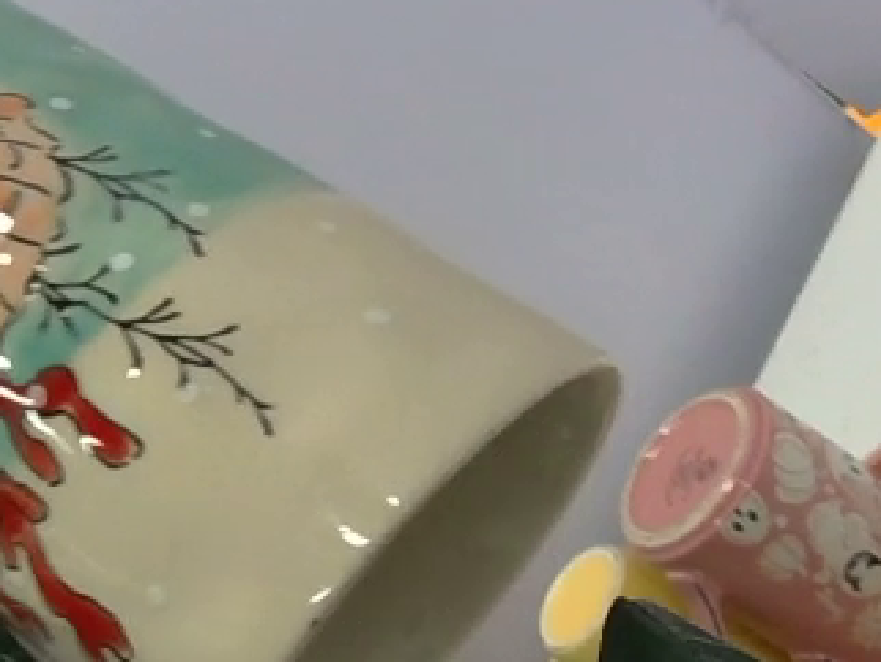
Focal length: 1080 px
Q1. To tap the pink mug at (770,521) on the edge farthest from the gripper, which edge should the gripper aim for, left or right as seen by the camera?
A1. right

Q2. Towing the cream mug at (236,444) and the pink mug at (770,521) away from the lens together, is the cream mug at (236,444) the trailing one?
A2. yes

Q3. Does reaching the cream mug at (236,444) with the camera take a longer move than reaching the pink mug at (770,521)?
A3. no

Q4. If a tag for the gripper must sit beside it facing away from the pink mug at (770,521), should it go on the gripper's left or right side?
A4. left

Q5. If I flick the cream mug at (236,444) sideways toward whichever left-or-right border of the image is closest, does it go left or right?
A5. left

